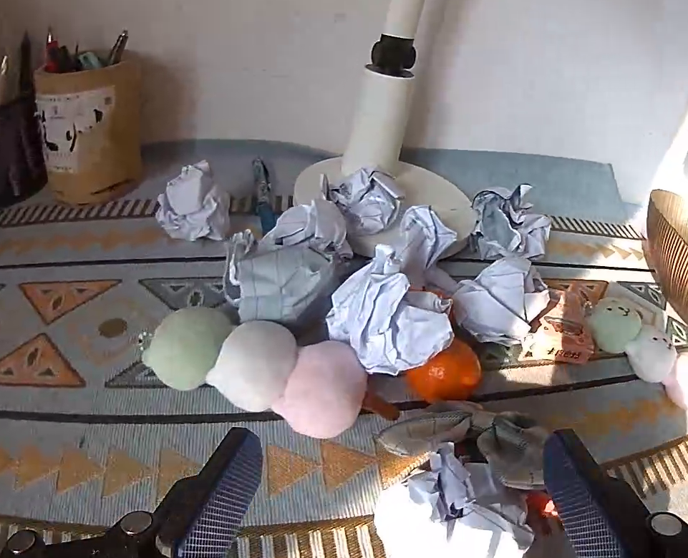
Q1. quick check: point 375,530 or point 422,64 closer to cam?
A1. point 375,530

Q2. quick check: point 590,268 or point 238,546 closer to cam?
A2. point 238,546

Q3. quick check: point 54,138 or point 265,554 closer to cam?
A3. point 265,554

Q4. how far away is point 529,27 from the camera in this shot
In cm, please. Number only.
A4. 37.1

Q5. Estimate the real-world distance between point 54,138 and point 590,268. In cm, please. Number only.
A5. 48.5

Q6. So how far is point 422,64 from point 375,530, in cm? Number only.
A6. 39.8

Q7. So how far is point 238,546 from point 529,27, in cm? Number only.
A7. 48.9

